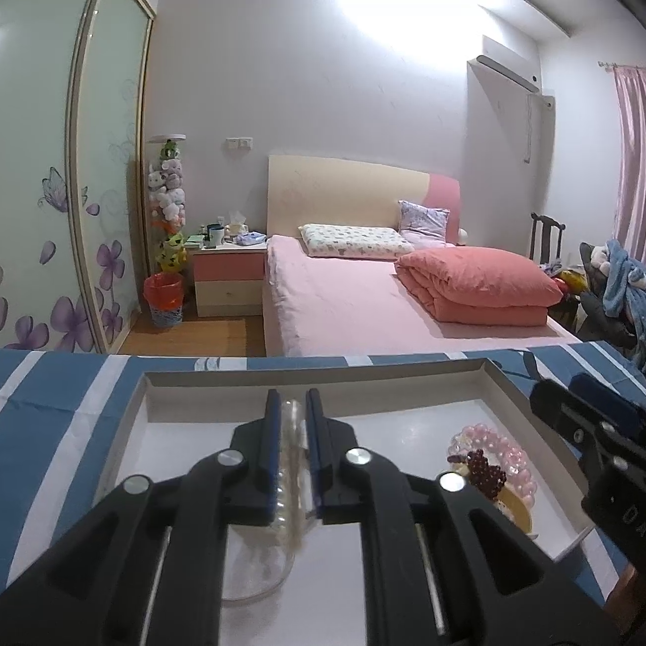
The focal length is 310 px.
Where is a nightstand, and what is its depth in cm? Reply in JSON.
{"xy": [228, 272], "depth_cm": 178.0}
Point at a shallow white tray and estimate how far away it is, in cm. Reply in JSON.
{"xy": [405, 413], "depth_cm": 24.1}
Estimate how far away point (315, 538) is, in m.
0.145
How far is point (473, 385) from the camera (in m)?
0.262
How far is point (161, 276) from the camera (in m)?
1.774
